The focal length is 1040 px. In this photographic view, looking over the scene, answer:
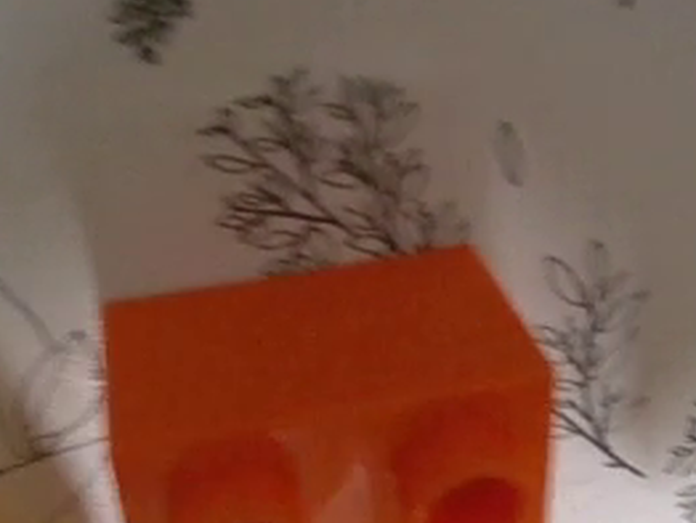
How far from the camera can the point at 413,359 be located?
0.075 m

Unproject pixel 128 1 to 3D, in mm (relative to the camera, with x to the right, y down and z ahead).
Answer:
(-15, -18, 72)

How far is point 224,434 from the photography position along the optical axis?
0.070 meters

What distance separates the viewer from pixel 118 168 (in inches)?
3.08

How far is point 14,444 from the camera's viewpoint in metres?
0.088

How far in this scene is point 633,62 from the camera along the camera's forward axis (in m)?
0.084

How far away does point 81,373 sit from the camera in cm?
8.6

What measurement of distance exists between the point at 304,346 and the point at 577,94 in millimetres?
30

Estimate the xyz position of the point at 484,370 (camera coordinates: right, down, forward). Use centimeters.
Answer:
(1.0, 0.8, 7.4)

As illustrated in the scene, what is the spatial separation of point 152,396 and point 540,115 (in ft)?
0.125

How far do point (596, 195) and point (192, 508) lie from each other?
44 millimetres

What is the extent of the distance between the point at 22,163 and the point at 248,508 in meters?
0.030

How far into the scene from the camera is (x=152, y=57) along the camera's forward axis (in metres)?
0.075

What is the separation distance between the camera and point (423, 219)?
0.086m

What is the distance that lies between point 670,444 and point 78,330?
61 mm

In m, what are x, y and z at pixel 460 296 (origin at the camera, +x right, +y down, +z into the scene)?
(0.009, 0.003, 0.082)

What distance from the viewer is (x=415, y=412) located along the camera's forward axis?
7.2 cm
